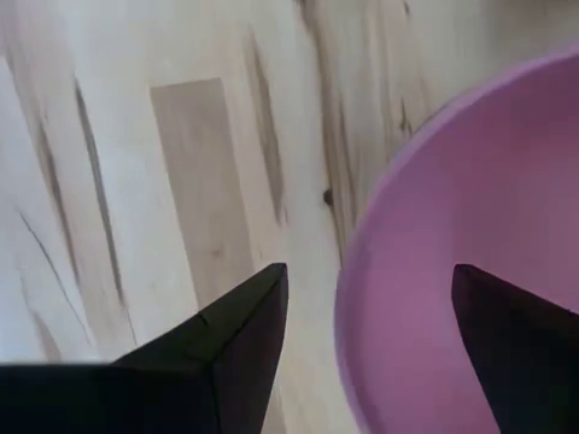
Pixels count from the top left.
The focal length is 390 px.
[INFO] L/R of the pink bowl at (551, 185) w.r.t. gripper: Right
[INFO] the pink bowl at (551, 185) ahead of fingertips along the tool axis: 79 millimetres
